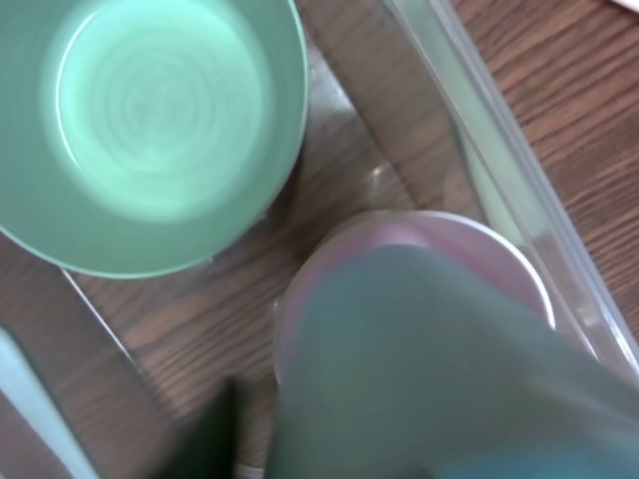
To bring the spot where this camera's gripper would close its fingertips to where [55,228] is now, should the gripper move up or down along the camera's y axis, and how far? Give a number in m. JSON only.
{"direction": "up", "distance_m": 0.038}

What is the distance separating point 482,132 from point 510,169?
0.021 m

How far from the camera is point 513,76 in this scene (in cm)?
19.1

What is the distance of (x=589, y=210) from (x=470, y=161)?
0.060 metres

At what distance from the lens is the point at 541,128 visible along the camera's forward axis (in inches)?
7.68

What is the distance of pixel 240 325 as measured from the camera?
211 millimetres

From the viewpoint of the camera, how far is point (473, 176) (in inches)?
7.66

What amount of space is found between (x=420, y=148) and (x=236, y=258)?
9.8cm

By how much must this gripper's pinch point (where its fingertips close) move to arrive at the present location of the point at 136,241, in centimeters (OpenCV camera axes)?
(-6.1, -3.3, 6.5)

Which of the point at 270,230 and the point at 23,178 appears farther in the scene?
the point at 270,230

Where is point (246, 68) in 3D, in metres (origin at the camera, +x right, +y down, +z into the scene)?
(-0.029, -0.067, 0.168)

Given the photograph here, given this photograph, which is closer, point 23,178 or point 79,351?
point 23,178

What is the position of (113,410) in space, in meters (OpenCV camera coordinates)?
(-0.109, 0.090, 0.219)

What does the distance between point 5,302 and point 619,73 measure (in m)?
0.304

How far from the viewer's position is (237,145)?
0.567 ft

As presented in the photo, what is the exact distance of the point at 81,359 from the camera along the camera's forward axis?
0.213 meters

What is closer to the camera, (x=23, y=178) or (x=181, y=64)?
(x=23, y=178)

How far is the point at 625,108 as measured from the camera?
0.637ft

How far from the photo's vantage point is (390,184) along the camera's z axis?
0.198 m

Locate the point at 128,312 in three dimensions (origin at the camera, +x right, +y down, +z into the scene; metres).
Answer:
(-0.095, 0.036, 0.209)

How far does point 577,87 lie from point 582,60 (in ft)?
0.035

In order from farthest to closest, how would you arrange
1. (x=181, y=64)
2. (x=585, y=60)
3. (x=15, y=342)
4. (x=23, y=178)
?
1. (x=15, y=342)
2. (x=585, y=60)
3. (x=181, y=64)
4. (x=23, y=178)

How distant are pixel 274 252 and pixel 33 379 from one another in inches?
5.63

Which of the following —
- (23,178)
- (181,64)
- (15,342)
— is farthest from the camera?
(15,342)

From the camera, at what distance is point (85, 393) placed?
21.7cm

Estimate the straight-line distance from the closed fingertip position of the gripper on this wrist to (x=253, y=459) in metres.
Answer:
0.157

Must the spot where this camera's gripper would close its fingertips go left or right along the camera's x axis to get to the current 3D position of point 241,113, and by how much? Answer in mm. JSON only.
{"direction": "left", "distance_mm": 23}
